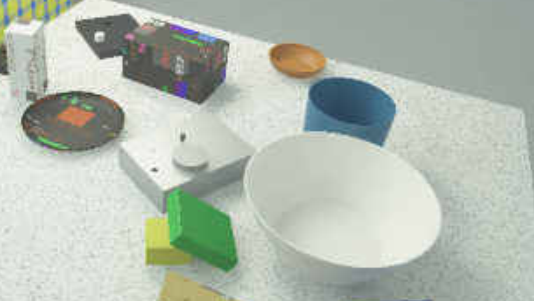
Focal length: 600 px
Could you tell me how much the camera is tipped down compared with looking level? 37°.
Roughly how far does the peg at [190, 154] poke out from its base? 1.1 centimeters.
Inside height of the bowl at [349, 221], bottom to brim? 8.9 centimeters.
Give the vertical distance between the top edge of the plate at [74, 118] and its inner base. 1.2 centimeters.
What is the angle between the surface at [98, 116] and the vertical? 89°.
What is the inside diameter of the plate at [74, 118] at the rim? 16.1 centimeters.
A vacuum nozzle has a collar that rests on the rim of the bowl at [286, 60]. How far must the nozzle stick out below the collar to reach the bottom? 2.6 centimeters.
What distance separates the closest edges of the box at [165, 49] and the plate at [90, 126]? 8.9 centimeters.
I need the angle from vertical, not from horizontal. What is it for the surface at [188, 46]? 90°.
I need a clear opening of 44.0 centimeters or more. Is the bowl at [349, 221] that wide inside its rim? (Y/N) N.
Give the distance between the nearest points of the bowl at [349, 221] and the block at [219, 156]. 5.5 centimeters.
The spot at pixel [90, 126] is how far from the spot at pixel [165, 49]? 19.0 centimeters.
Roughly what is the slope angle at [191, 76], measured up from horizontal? 90°.
